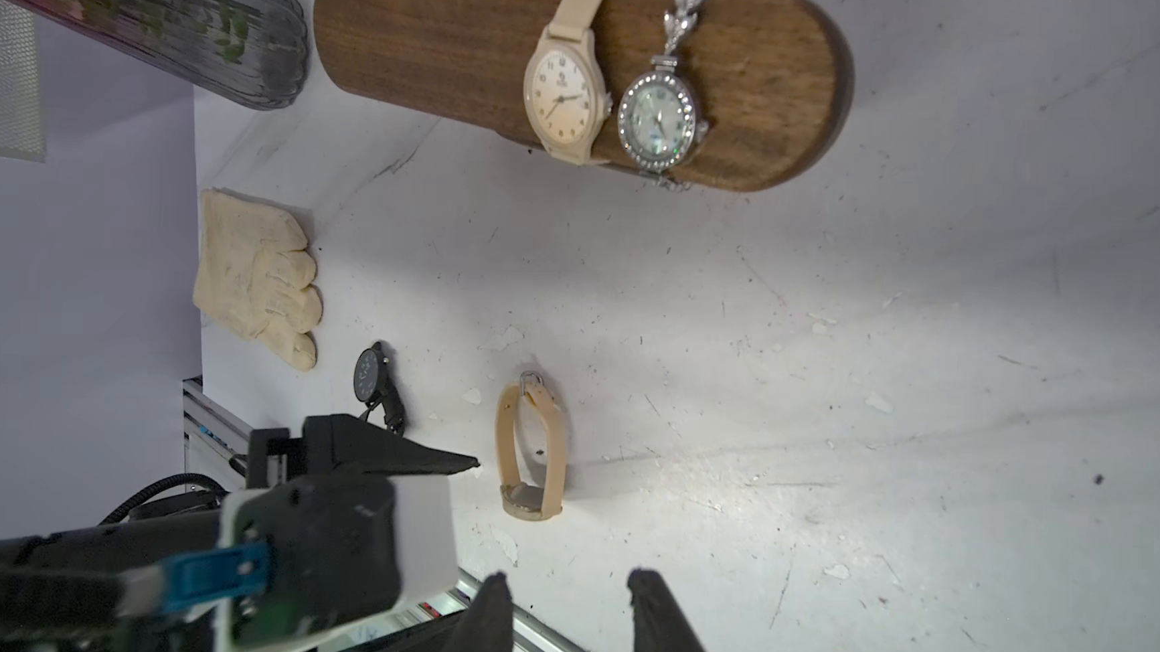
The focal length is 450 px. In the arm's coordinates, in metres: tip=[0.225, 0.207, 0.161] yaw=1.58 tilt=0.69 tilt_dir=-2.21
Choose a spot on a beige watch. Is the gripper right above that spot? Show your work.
Beige watch: pixel (564, 89)
Spot straight below the gripper: (738, 433)
Error right in the image ≈ -0.038 m
Error up in the image ≈ 0.124 m
Image right, in the arm's axes = (cos(yaw), sin(yaw)) = (cos(1.58), sin(1.58)) = (-0.009, 1.000)
Image up, in the arm's axes = (-sin(yaw), cos(yaw)) = (-1.000, -0.009)
Move = error right * image right + error up * image up = -0.038 * (-0.009, 1.000) + 0.124 * (-1.000, -0.009) = (-0.124, -0.039) m
Target = tip + move = (0.225, 0.207) + (-0.124, -0.039) = (0.101, 0.168) m
Length of the move = sqrt((-0.124)^2 + (-0.039)^2) = 0.130 m
Lined up (within 0.02 m)? 0.130 >= 0.02, so no
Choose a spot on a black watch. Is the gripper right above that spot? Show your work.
Black watch: pixel (372, 385)
Spot straight below the gripper: (738, 433)
Error right in the image ≈ -0.268 m
Error up in the image ≈ -0.001 m
Image right, in the arm's axes = (cos(yaw), sin(yaw)) = (cos(1.58), sin(1.58)) = (-0.009, 1.000)
Image up, in the arm's axes = (-sin(yaw), cos(yaw)) = (-1.000, -0.009)
Move = error right * image right + error up * image up = -0.268 * (-0.009, 1.000) + (-0.001) * (-1.000, -0.009) = (0.003, -0.268) m
Target = tip + move = (0.225, 0.207) + (0.003, -0.268) = (0.228, -0.061) m
Length of the move = sqrt(0.003^2 + (-0.268)^2) = 0.268 m
Lined up (within 0.02 m)? 0.268 >= 0.02, so no
